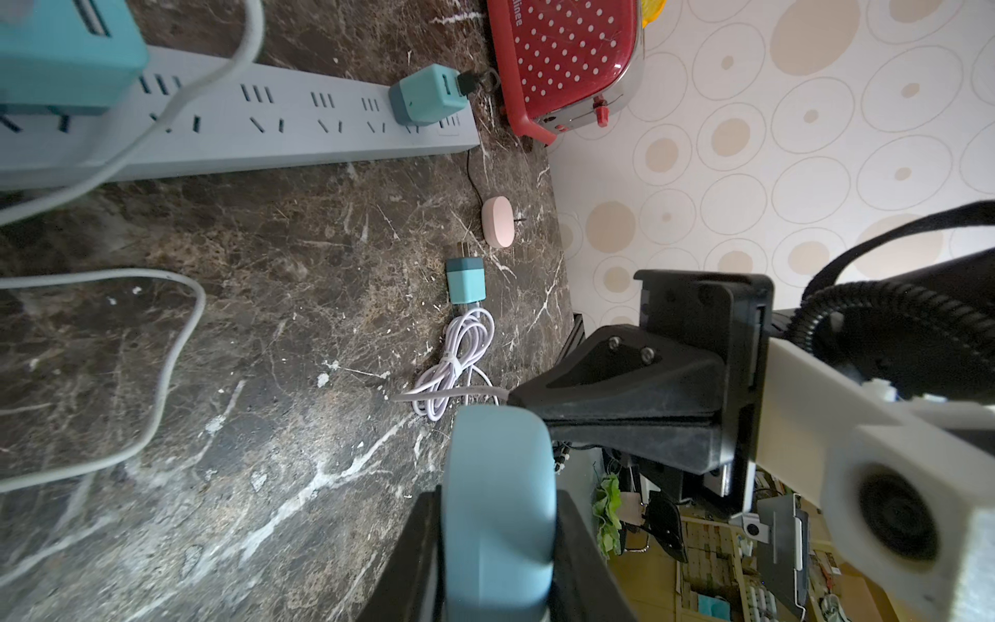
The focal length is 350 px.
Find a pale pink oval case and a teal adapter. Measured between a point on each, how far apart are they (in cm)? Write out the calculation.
Pale pink oval case: pixel (495, 214), depth ≈ 42.8 cm
Teal adapter: pixel (464, 268), depth ≈ 35.6 cm
Difference across the image ≈ 7.7 cm
Depth difference = 42.8 − 35.6 = 7.2 cm
Straight-line distance = √(difference across the image² + depth difference²) = √(7.7² + 7.2²) = 10.5 cm
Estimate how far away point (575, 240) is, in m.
0.81
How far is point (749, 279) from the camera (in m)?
0.14
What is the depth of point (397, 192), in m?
0.31
